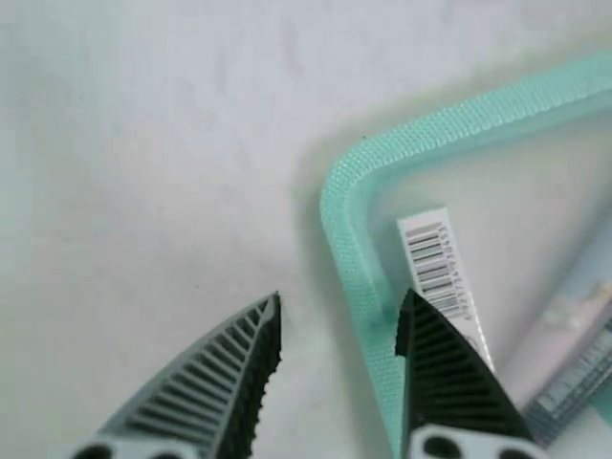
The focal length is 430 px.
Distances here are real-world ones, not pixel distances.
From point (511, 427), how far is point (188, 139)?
112 mm

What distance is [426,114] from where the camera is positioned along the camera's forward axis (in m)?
0.131

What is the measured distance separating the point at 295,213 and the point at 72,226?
73 mm

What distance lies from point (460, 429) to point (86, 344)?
0.416 ft

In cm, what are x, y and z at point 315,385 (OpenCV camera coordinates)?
(0.6, 5.6, 15.2)

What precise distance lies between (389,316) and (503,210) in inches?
1.90

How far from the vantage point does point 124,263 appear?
0.476 feet

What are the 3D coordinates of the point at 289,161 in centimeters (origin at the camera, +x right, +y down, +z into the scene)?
(-0.2, -2.0, 13.5)

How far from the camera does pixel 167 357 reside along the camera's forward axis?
0.154 meters

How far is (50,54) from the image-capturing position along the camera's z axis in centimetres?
13.5

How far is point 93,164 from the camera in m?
0.139

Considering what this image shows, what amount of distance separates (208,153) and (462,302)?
0.093 m

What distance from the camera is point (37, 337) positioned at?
0.500ft

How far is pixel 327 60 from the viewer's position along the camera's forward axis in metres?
0.129

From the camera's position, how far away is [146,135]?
0.447 ft

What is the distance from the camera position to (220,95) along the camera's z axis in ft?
0.433

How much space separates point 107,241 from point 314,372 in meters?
0.083

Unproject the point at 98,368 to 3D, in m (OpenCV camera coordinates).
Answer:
(-0.071, 0.051, 0.156)
